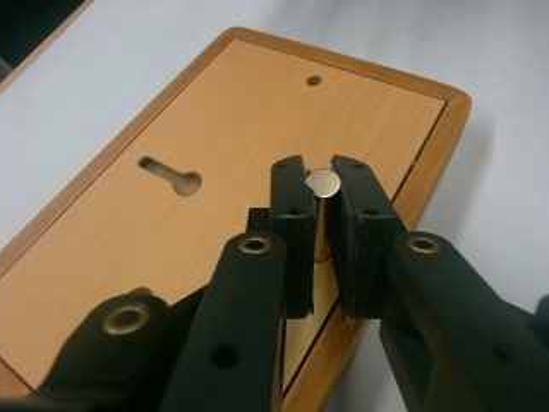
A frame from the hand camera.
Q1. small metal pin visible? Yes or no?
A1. Yes

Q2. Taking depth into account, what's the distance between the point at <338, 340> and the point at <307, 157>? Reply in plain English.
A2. roughly 64 millimetres

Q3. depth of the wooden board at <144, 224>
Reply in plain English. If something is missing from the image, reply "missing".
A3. It's roughly 132 millimetres from the lens.

